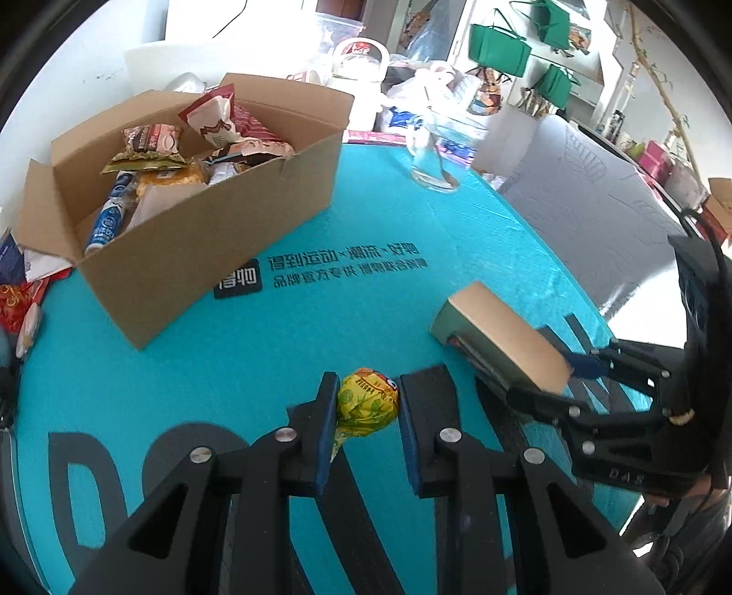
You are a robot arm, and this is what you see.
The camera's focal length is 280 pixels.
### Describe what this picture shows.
Black robotic grippers work over a teal mat, one holding a small yellow wrapped item and another by a small tan box, with an open cardboard box of packaged snacks nearby.

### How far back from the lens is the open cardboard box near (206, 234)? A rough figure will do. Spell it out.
six inches

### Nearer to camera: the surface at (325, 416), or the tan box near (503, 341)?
the surface at (325, 416)

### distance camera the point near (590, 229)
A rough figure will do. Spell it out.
sixteen inches

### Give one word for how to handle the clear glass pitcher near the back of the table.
Carefully

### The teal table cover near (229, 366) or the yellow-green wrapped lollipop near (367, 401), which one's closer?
the yellow-green wrapped lollipop

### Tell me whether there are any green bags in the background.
Yes, there are green bags in the background.

